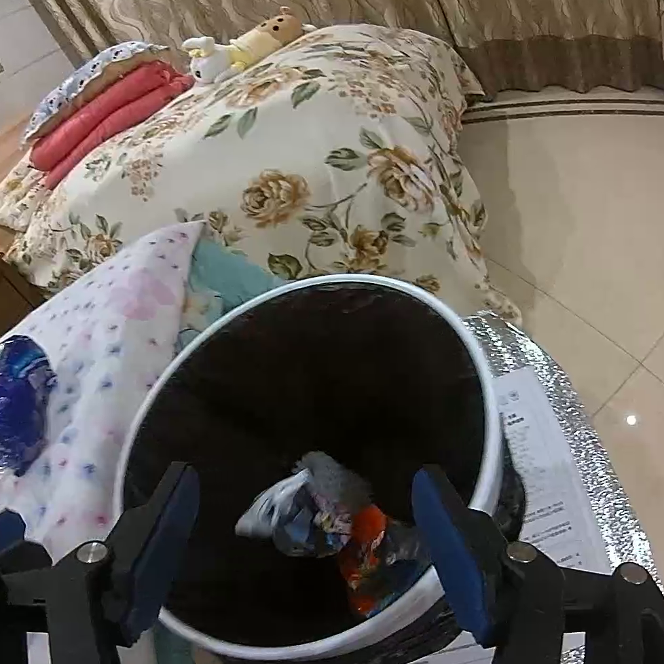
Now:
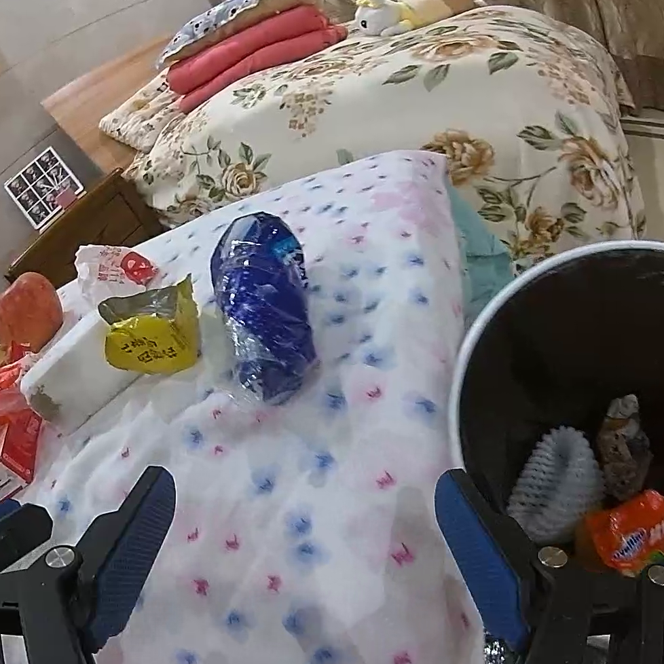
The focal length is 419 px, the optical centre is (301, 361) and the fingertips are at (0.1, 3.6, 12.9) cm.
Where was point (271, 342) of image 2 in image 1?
[1, 438]
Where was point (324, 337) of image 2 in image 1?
[53, 423]
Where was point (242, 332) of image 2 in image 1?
out of view
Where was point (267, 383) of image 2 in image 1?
[6, 464]
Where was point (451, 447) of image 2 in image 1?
[113, 496]
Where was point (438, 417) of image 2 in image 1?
[98, 476]
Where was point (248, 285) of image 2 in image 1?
out of view
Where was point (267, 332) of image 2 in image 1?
[0, 432]
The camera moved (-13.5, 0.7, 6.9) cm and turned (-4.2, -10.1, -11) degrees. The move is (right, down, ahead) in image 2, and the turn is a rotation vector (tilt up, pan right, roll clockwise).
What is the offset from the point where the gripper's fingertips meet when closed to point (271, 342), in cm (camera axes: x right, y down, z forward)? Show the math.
Match in image 1: (1, 438)
Lens distortion: too large to triangulate
Depth by eye ≈ 16.5 cm
Right of the camera = (x - centre x) * depth / focal length = (271 - 301) * 16.5 / 419 = -1.2 cm
Down from the camera = (y - centre y) * depth / focal length = (342 - 361) * 16.5 / 419 = -0.7 cm
From the fingertips = (right, down, depth) - fingertips = (-1.2, -0.7, 16.5) - (0.1, 3.6, 12.9) = (-1.3, -4.3, 3.6) cm
Is that point where the fingertips would close? no
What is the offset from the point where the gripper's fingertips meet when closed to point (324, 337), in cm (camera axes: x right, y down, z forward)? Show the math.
Match in image 1: (53, 423)
Lens distortion: too large to triangulate
Depth by eye ≈ 20.2 cm
Right of the camera = (x - centre x) * depth / focal length = (324 - 301) * 20.2 / 419 = 1.1 cm
Down from the camera = (y - centre y) * depth / focal length = (337 - 361) * 20.2 / 419 = -1.2 cm
From the fingertips = (right, down, depth) - fingertips = (1.1, -1.2, 20.2) - (0.1, 3.6, 12.9) = (1.0, -4.8, 7.3) cm
Is that point where the fingertips would close? no
